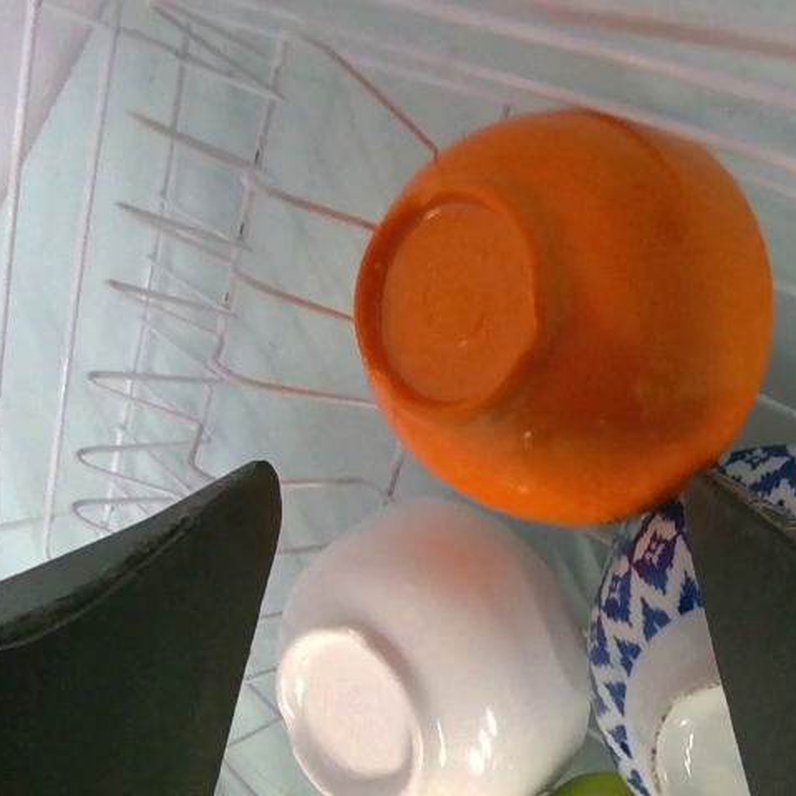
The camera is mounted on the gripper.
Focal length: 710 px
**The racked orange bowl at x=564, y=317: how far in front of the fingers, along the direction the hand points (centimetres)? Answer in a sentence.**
Looking down the gripper's axis, the fingertips are behind the racked orange bowl at x=564, y=317 by 2.3cm.

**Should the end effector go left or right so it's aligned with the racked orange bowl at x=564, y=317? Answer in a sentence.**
The lateral correction needed for the racked orange bowl at x=564, y=317 is to the right.

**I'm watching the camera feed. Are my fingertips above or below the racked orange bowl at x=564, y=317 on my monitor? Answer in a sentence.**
The fingertips appear below the racked orange bowl at x=564, y=317 in the photo.

